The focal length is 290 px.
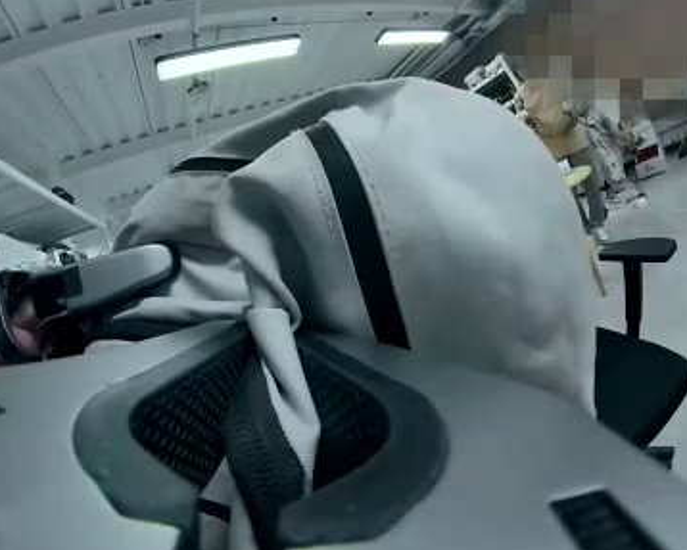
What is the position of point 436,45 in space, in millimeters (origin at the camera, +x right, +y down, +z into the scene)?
(1643, -3331, 3564)

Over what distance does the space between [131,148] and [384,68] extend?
13.521 ft

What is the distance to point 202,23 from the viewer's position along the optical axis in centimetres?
133.7

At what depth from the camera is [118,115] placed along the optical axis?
206.5 cm

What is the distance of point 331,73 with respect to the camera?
3449mm

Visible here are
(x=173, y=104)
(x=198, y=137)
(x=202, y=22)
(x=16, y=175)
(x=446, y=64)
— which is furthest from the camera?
(x=446, y=64)

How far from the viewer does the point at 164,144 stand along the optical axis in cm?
290.1

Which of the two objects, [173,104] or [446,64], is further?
[446,64]

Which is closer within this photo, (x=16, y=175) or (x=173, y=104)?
(x=16, y=175)

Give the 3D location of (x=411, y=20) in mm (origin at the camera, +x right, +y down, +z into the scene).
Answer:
(1087, -3121, 2840)

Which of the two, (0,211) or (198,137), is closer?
(0,211)

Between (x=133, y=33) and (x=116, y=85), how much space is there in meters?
0.865

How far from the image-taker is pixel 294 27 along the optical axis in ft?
6.916

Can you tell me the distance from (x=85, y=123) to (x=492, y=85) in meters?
5.170

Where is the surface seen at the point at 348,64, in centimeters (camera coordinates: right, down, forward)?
(20.7, -289.1, 338.9)

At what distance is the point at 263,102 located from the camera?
11.240 feet

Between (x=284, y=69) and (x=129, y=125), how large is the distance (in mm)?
2019

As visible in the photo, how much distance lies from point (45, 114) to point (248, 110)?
2.609 meters

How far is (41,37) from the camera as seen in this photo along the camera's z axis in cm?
73.6

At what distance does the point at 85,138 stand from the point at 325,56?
312.4cm

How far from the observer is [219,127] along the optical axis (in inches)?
127.26

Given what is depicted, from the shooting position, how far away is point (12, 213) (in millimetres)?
1010

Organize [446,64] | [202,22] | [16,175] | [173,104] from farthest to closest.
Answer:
[446,64]
[173,104]
[202,22]
[16,175]
